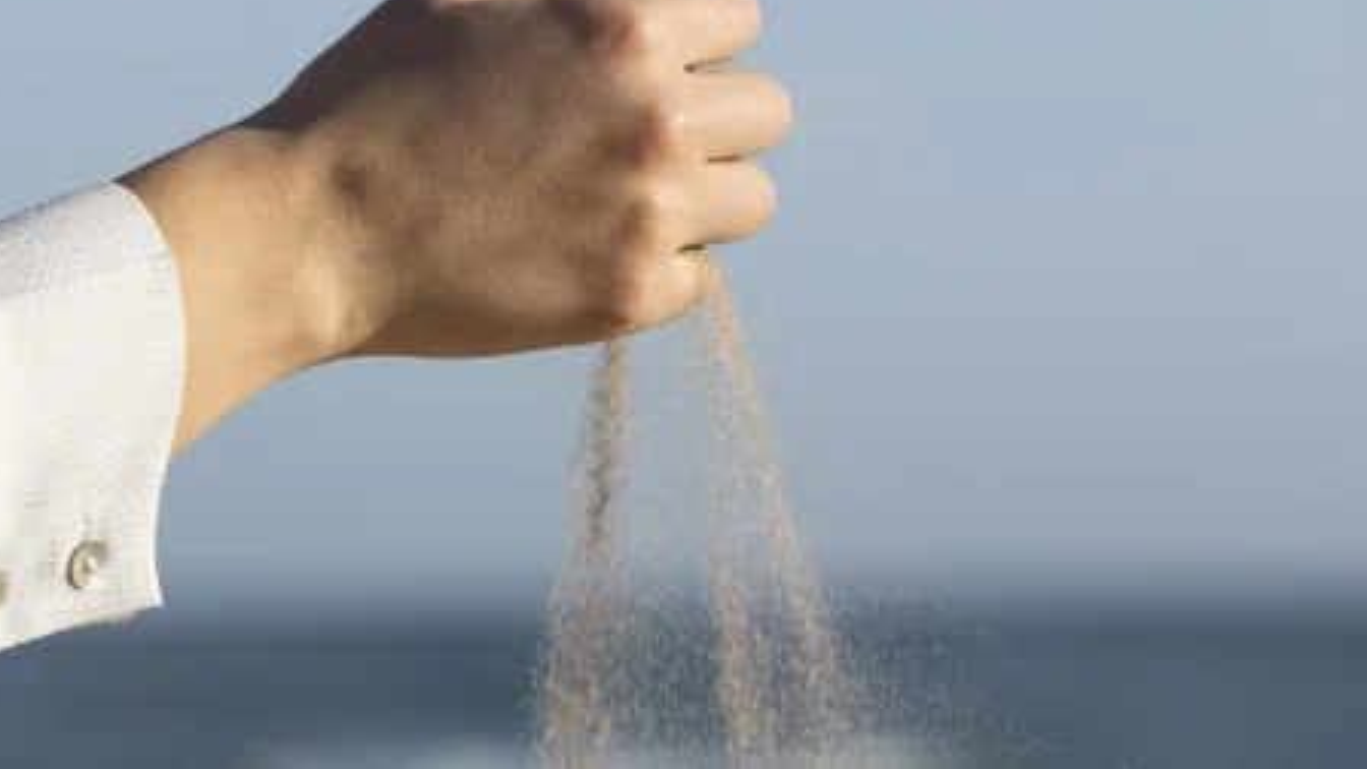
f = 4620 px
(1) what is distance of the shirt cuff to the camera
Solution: approximately 1055 mm
